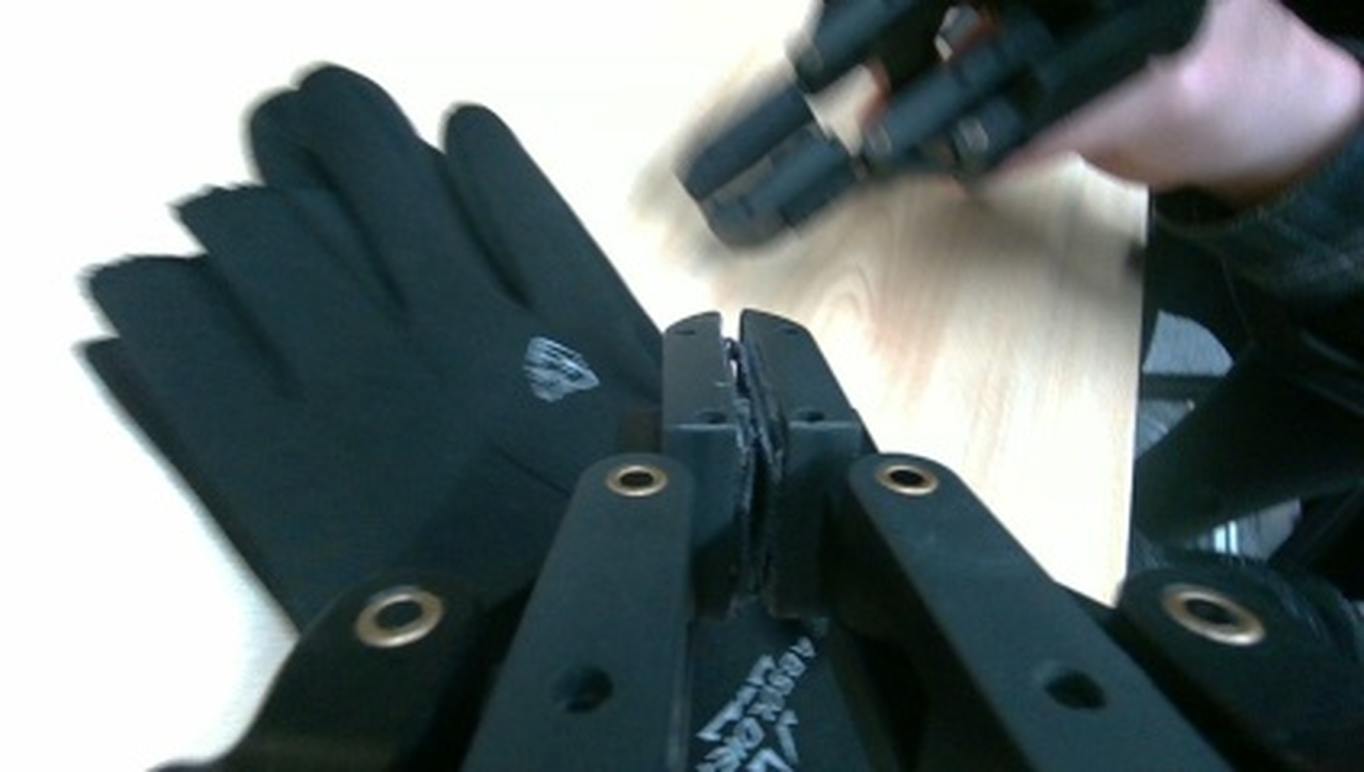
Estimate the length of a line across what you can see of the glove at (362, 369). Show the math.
Physical span ≈ 10.9 cm
Endpoints: (203, 496), (566, 209)
Apparent span = √((566 - 203)² + (496 - 209)²) = 463 px
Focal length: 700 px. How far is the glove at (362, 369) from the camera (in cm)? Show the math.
Distance from the camera = focal length · physical span / apparent span = 700 · 10.9 / 463 = 16.5 cm
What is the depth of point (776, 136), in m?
0.197
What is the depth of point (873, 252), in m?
0.249
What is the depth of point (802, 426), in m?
0.084
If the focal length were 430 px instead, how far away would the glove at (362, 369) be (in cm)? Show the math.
Distance from the camera = focal length · physical span / apparent span = 430 · 10.9 / 463 = 10.1 cm
